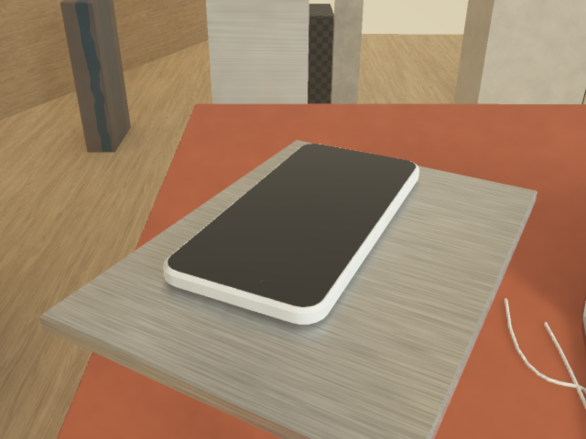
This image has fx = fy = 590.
**Okay, the surface at (75,187) versus the phone at (296,233): which one's closer to the camera? Answer in a sentence.**
It's the phone at (296,233).

**What depth does the camera see the surface at (249,405) at? Answer in a sentence.**
The depth is 190 mm.

**the depth at the surface at (509,286)? Tell me briefly.**
Somewhere near 641 mm.

**Range to the surface at (181,322)? Tell me briefly.**
Approximately 225 mm.

